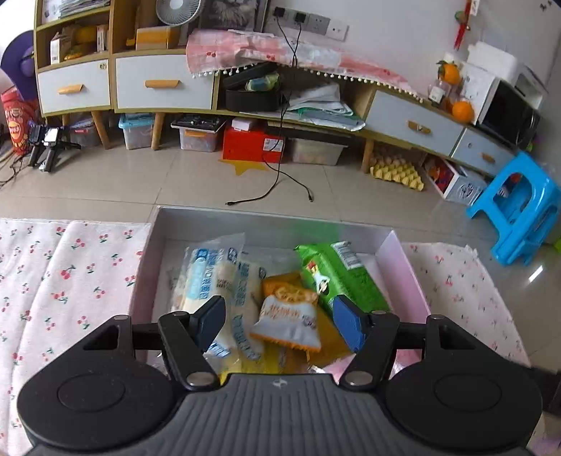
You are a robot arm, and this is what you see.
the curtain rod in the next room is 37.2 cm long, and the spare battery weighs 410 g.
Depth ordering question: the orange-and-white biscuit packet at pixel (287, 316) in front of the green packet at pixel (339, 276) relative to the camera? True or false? true
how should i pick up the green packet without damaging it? grip it gently around the middle and lift slowly so the wrapper doesn't get crushed or torn.
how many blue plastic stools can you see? there's one blue stool, over on the right side.
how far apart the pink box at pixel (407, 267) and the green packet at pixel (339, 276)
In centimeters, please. roughly 8.6 centimetres
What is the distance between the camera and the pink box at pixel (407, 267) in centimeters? roughly 24.8 centimetres
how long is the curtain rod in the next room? the curtain rod is 37.2 cm long.
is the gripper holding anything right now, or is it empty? it doesn't look like it's holding anything, its black fingers are open above the packets in the box.
